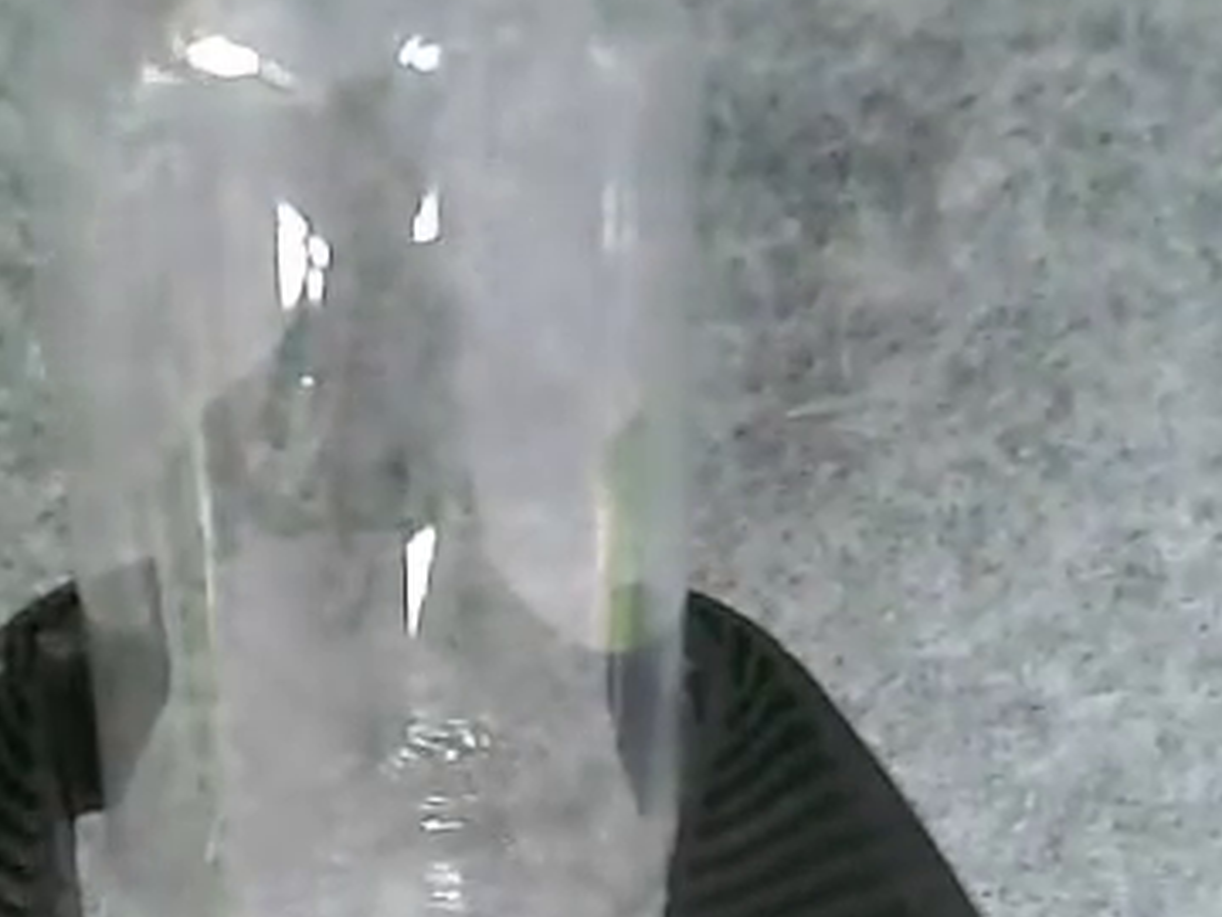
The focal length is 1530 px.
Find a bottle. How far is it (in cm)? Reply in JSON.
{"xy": [364, 93], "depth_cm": 11.5}
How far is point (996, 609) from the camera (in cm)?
14.8
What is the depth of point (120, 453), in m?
0.12
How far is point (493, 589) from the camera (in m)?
0.13
